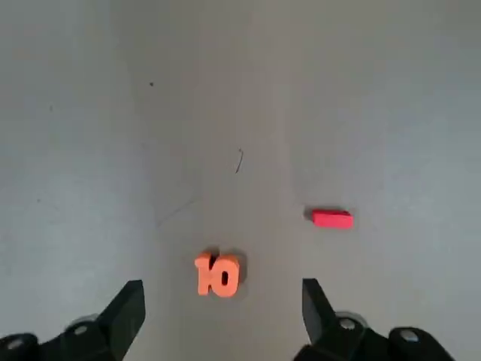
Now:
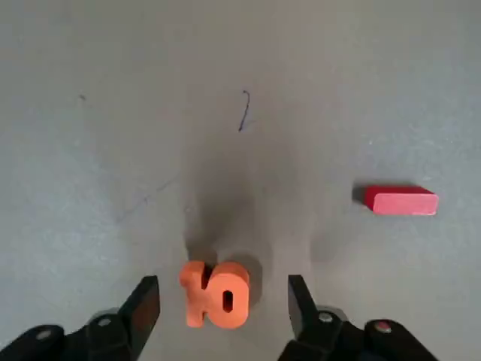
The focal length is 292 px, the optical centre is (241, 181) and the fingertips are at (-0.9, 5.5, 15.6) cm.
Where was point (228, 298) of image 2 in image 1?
[225, 276]
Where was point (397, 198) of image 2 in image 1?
[330, 218]
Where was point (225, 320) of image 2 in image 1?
[223, 290]
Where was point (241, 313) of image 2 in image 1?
[233, 286]
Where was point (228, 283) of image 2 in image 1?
[226, 266]
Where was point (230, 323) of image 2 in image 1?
[226, 293]
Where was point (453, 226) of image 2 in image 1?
[365, 237]
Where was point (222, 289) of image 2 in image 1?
[221, 271]
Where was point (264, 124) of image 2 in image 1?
[251, 169]
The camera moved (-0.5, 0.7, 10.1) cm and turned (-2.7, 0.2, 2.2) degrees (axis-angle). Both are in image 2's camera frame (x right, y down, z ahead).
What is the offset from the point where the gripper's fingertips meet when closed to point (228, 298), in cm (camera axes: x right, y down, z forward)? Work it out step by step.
Match in image 1: (225, 276)
Lens distortion: small
With the camera's turn undone = (225, 276) rotated by (2.7, -0.2, -2.2) degrees = (228, 262)
Disparity in y = 262 - 298 = -36 px
Pixels from centre = 262 - 181 = 81 px
Depth = (focal length * move down - pixels from centre * move ahead) / disparity = (292 * 0.7 - 81 * 10.1) / (-36) = (204.4 - 818.1) / (-36) = -613.7 / (-36) = 17.0 cm
Right of the camera = (x - centre x) * depth / focal length = (228 - 241) * 17.0 / 292 = -0.8 cm
Down from the camera = (y - centre y) * depth / focal length = (298 - 181) * 17.0 / 292 = 6.8 cm
From the fingertips = (right, down, depth) - fingertips = (-0.8, 6.8, 17.0) - (-0.9, 5.5, 15.6) = (0.1, 1.3, 1.4) cm
Between the fingers? maybe
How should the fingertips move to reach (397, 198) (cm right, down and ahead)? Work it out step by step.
Match in image 1: (330, 218)
Lens distortion: small
With the camera's turn undone = (330, 218) rotated by (2.7, -0.2, -2.2) degrees = (330, 201)
Disparity in x = 330 - 397 = -67 px
Pixels from centre = 330 - 241 = 89 px
Depth = (focal length * move right - pixels from centre * move ahead) / disparity = (292 * (-0.5) - 89 * 10.1) / (-67) = (-146 - 898.9) / (-67) = -1044.9 / (-67) = 15.6 cm
Right of the camera = (x - centre x) * depth / focal length = (397 - 241) * 15.6 / 292 = 8.3 cm
Down from the camera = (y - centre y) * depth / focal length = (198 - 181) * 15.6 / 292 = 0.9 cm
From the fingertips = (right, down, depth) - fingertips = (8.3, 0.9, 15.6) - (-0.9, 5.5, 15.6) = (9.2, -4.6, 0.0) cm
Between the fingers? no
